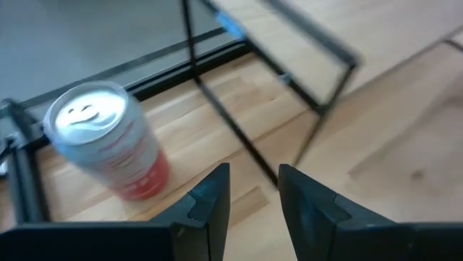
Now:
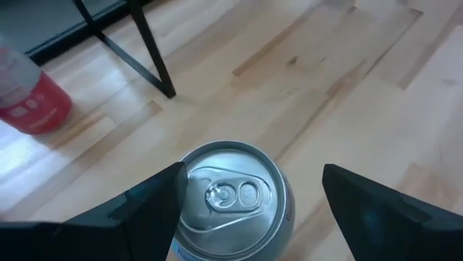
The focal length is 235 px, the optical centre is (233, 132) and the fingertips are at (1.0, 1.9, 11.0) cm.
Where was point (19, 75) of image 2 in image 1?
[145, 158]
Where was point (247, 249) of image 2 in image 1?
out of view
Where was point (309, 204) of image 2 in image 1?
out of view
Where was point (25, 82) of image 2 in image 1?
[148, 163]
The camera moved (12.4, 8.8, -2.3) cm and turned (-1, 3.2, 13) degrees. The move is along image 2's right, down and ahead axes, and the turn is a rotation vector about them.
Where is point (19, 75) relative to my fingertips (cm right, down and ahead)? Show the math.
Match in image 1: (145, 158)
Lens distortion: small
Without the rotation = (145, 158) rotated by (1, -3.2, -13) degrees = (138, 175)
Shift in x = 138 - 19 = 119 px
Pixels from centre = 138 - 233 = -95 px
Depth = (focal length × move right - pixels from centre × move ahead) / shift = (235 × 12.4 - (-95) × (-2.3)) / 119 = (2914 - 218.5) / 119 = 2695.5 / 119 = 22.7 cm
Right of the camera ≈ -21.0 cm
Down from the camera ≈ -5.6 cm
From the fingertips = (right, down, depth) - fingertips = (-21.0, -5.6, 22.7) - (1.0, 1.9, 11.0) = (-22.0, -7.5, 11.7) cm
Would the fingertips close on that exact spot? no
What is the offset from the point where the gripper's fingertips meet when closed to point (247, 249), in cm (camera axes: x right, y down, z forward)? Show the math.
Match in image 1: out of view, so can't triangulate
Depth by eye ≈ 10.9 cm
Right of the camera = (x - centre x) × depth / focal length = (247 - 233) × 10.9 / 235 = 0.6 cm
Down from the camera = (y - centre y) × depth / focal length = (249 - 132) × 10.9 / 235 = 5.4 cm
From the fingertips = (right, down, depth) - fingertips = (0.6, 5.4, 10.9) - (1.0, 1.9, 11.0) = (-0.4, 3.5, -0.1) cm
Would the fingertips close on that exact spot? no
